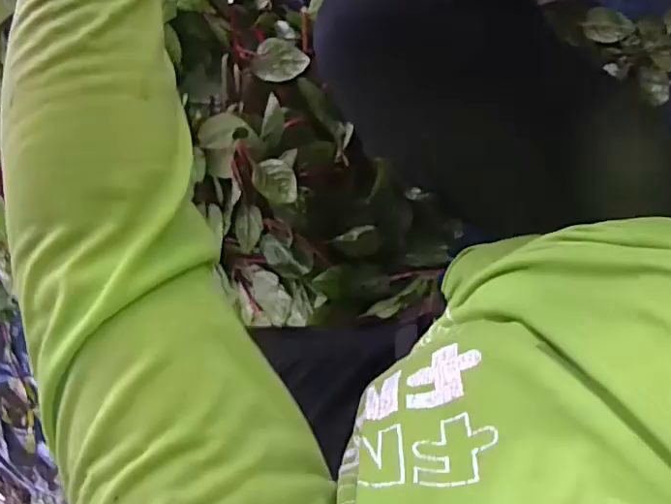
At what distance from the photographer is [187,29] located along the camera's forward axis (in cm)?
75.5

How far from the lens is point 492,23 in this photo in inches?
23.33

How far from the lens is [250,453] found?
235 mm

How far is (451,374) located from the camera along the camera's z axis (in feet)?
0.906

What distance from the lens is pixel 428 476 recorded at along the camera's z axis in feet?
0.782

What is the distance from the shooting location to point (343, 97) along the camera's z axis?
0.464 meters

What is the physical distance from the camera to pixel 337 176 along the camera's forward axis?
2.358 feet

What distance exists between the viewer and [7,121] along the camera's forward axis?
245 mm

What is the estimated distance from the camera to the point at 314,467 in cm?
27.8
